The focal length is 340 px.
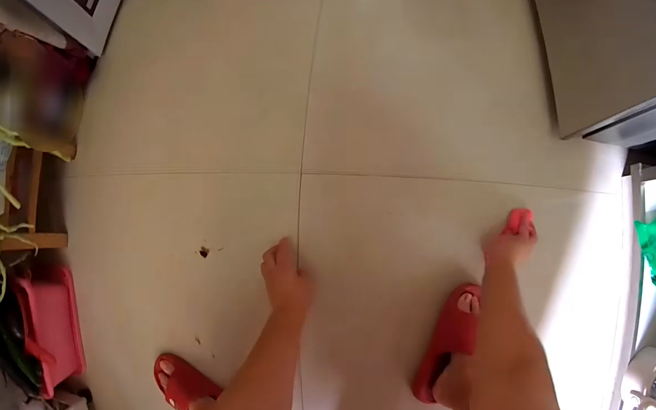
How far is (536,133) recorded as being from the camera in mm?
618

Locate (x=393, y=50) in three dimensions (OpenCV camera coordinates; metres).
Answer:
(0.130, -0.341, 0.690)

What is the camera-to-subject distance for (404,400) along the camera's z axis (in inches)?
23.45

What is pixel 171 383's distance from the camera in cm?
59.8

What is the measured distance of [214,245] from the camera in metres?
0.659

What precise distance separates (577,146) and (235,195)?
740 mm

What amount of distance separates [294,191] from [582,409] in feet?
2.850

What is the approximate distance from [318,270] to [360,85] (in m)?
0.391

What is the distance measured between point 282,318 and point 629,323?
0.729m

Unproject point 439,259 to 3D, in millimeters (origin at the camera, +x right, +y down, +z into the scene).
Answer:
(210, 104, 621)

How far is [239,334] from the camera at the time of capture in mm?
641

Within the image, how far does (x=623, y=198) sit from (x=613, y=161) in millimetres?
99

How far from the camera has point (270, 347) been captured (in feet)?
1.479

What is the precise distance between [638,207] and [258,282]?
82.6 centimetres

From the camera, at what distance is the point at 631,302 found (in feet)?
1.667

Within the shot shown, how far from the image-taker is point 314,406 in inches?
24.23

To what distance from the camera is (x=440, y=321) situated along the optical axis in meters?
0.587

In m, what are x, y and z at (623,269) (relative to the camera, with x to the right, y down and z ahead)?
(0.702, 0.151, 0.589)
